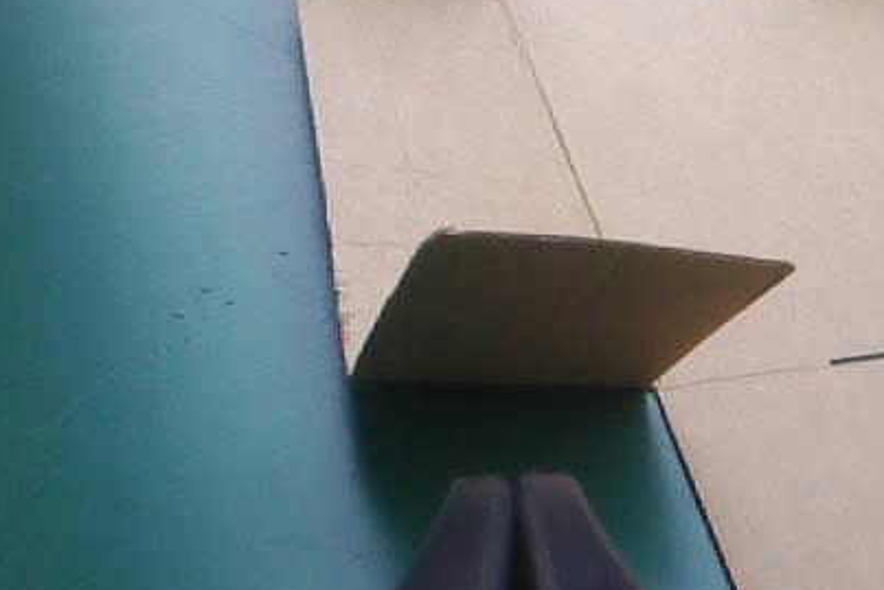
the teal-green cover at pixel (80,347) fingertip range: 251 millimetres
